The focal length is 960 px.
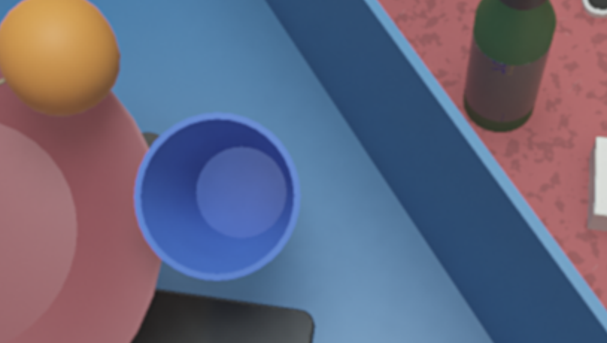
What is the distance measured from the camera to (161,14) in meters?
0.678

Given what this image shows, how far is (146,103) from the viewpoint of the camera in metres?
0.646

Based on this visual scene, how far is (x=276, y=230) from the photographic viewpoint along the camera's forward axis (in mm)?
522

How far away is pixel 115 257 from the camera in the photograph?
0.518 metres

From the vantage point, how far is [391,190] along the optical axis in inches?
23.79

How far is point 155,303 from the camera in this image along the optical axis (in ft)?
1.884

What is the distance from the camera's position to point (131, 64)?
660 millimetres

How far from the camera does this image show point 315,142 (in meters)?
0.624

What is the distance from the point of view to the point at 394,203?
60.0cm
